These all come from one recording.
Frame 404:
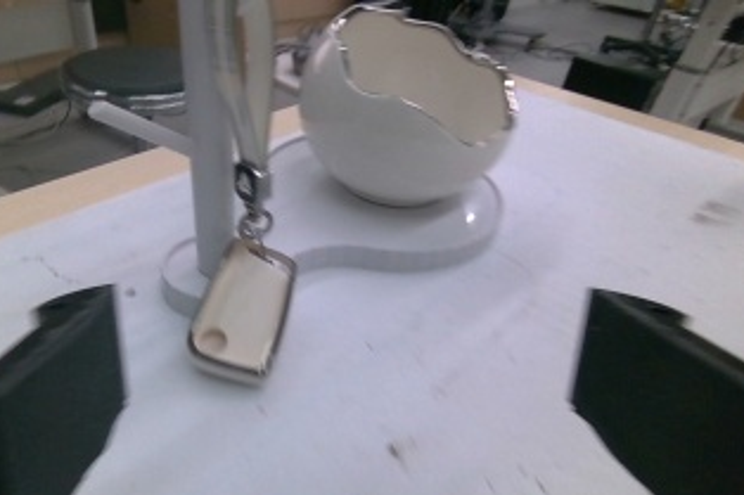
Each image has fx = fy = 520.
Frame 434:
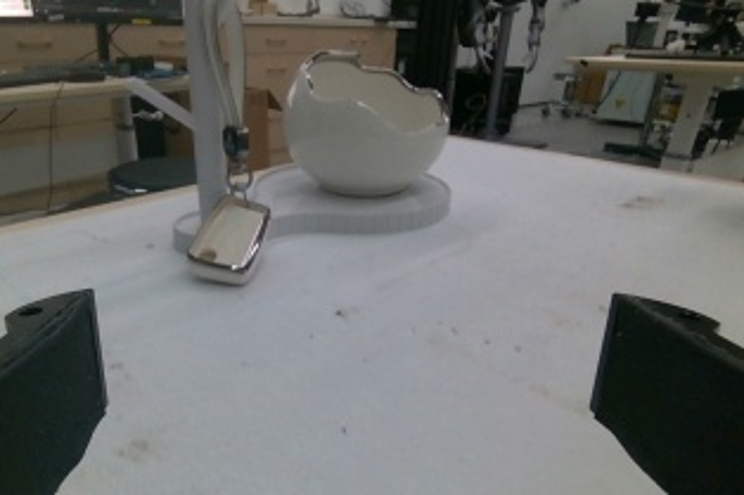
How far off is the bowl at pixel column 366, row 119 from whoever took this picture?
Approximately 0.368m

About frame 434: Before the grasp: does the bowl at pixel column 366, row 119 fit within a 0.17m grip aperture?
Yes

